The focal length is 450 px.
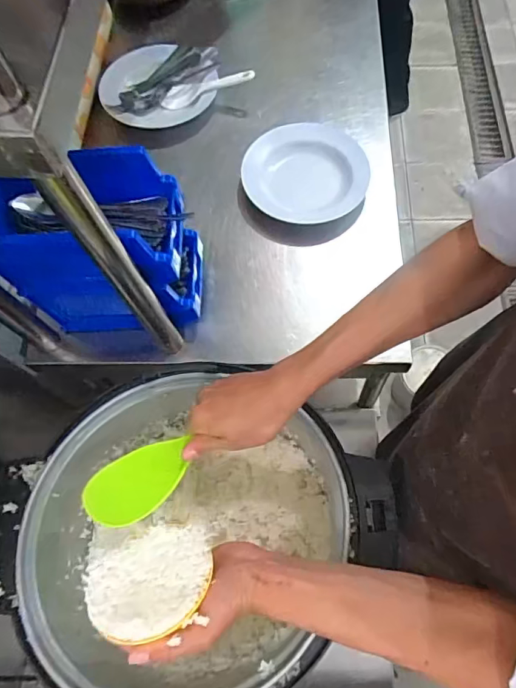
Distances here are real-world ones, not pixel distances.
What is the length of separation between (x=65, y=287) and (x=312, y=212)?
39.9 centimetres

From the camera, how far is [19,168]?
1.181 ft

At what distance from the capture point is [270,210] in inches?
30.54

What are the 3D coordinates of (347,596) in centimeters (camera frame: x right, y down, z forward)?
(7.8, 21.6, 37.7)

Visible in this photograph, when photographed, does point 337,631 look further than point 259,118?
No

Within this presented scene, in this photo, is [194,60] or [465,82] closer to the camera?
[194,60]

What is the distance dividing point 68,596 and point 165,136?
77.1 centimetres

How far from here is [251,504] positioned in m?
0.666

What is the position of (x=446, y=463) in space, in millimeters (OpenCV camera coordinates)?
(172, 108, 392)

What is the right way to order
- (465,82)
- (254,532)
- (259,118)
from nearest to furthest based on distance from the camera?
(254,532) → (259,118) → (465,82)

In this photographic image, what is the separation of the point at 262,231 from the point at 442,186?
1.328m

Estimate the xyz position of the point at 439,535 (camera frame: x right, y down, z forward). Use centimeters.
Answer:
(17.7, 18.5, 41.8)

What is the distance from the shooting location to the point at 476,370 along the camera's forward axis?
360 millimetres

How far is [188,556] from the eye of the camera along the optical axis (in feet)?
1.339

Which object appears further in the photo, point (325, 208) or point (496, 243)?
point (325, 208)

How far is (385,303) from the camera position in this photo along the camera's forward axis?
0.417 m

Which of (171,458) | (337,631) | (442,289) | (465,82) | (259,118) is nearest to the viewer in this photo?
(337,631)

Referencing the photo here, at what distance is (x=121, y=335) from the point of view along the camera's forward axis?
2.497 feet

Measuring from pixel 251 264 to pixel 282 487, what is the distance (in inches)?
14.52

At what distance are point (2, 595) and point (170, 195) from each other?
0.508 meters

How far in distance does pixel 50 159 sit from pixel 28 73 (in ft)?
1.336

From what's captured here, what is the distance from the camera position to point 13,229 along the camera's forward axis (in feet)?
1.767

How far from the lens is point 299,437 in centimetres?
60.8
